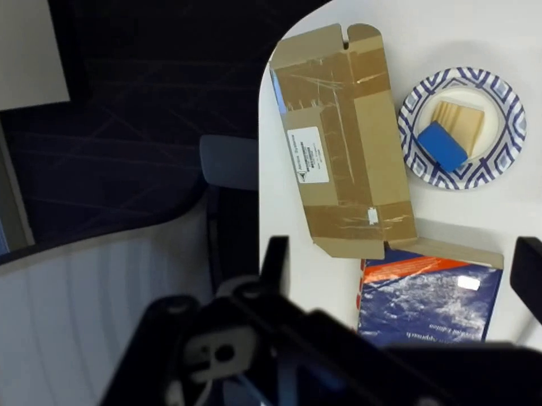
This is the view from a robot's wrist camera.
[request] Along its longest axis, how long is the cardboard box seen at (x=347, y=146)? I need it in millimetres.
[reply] 302 mm
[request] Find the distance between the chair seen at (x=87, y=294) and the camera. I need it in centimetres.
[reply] 64.7 cm
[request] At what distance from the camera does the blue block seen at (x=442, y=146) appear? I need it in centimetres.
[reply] 52.0 cm
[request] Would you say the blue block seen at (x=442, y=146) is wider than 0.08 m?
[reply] No
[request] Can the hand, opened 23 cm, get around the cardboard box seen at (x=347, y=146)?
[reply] Yes
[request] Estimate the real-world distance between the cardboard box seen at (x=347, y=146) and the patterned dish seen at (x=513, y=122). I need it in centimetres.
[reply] 19.8 cm
